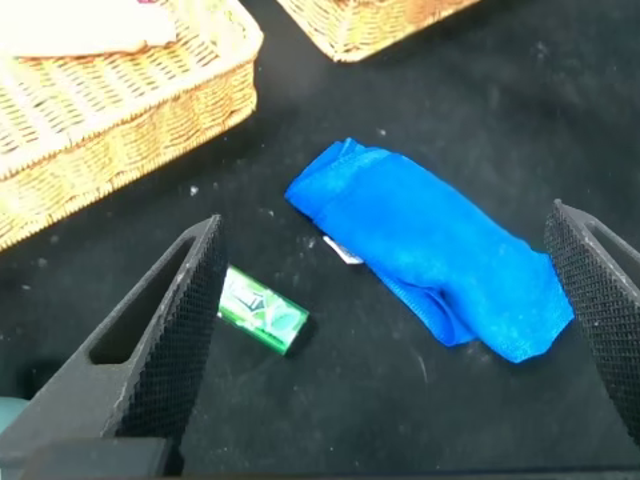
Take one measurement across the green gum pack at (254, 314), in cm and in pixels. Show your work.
Real size: about 2.9 cm
Endpoints: (245, 330), (270, 290)
Size in pixels = sqrt((270 - 245)^2 + (330 - 290)^2) = 47 px
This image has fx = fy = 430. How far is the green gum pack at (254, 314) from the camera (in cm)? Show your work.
Depth = focal length * real size / size in pixels = 430 * 2.9 / 47 = 26.5 cm
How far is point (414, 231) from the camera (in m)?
0.279
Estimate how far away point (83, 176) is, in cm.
26.7
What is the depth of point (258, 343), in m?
0.276
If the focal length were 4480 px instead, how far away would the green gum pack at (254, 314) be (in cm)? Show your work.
Depth = focal length * real size / size in pixels = 4480 * 2.9 / 47 = 276.4 cm
